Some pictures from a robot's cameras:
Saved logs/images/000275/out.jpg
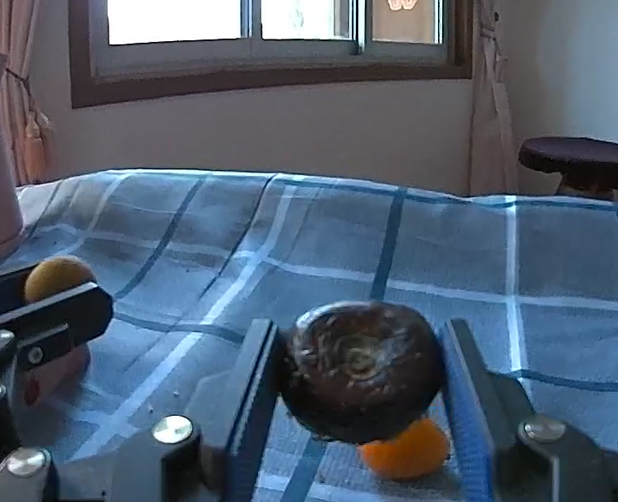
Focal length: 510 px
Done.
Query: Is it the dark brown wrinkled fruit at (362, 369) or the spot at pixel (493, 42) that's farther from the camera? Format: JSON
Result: {"value": "spot at pixel (493, 42)"}
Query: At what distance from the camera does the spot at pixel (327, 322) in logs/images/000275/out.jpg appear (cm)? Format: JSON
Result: {"value_cm": 11.7}
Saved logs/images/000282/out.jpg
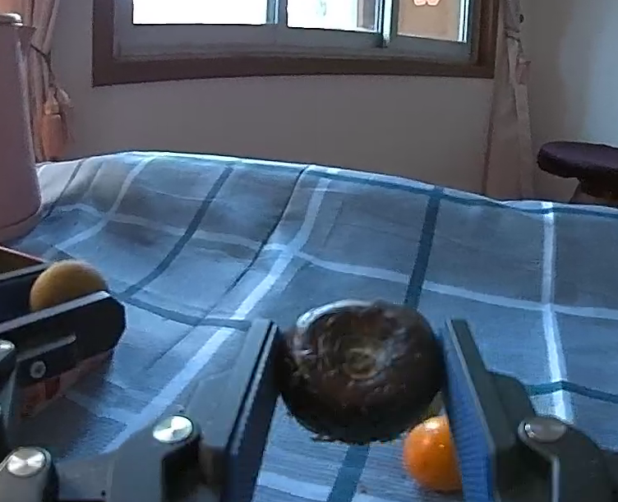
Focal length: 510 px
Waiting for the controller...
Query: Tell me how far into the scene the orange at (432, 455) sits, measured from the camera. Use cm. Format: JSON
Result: {"value_cm": 19.8}
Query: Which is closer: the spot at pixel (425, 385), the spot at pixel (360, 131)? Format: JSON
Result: {"value": "spot at pixel (425, 385)"}
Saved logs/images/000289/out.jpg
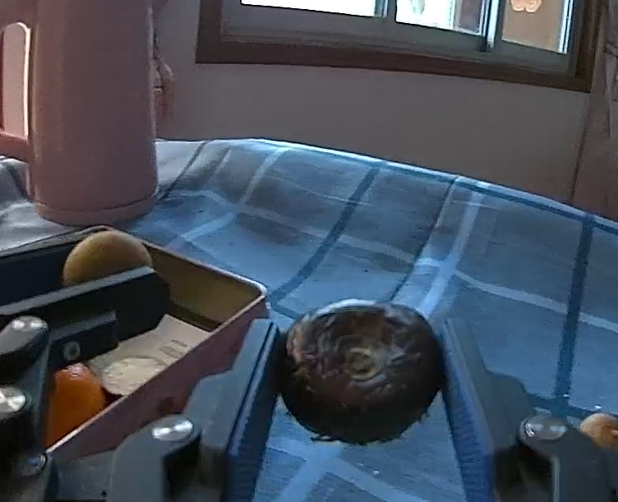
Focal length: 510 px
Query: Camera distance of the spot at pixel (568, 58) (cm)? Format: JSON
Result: {"value_cm": 199.9}
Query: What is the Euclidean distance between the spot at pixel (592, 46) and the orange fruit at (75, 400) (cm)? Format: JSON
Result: {"value_cm": 252.5}
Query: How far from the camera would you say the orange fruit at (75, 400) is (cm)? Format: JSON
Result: {"value_cm": 19.1}
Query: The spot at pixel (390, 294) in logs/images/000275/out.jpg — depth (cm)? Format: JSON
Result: {"value_cm": 38.0}
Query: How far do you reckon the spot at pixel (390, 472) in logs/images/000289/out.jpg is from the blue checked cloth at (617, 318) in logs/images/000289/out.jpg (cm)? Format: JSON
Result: {"value_cm": 23.2}
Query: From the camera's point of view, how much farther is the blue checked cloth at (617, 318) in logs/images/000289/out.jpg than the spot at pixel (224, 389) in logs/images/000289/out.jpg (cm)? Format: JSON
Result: {"value_cm": 23.4}
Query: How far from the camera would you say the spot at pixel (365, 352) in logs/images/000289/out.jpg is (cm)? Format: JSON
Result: {"value_cm": 10.9}
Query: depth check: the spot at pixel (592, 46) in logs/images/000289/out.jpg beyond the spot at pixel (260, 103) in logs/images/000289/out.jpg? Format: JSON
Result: {"value": true}
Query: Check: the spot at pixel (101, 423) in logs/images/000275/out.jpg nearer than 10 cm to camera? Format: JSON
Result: {"value": false}
